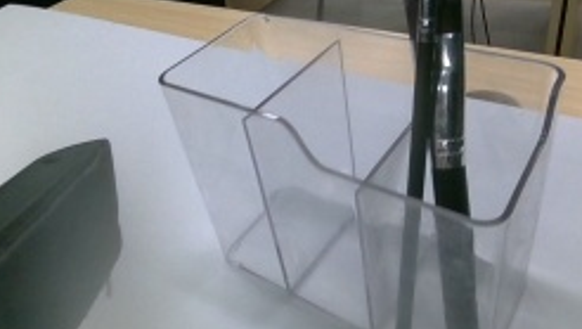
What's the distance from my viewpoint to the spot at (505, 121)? That's 0.172 m.
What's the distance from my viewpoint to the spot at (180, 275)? That's 0.247 m.
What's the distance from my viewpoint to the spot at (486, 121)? That's 0.176 m.
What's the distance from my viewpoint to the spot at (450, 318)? That's 0.167 m.
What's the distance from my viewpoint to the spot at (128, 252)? That's 0.264 m.
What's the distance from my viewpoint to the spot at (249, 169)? That's 0.184 m.
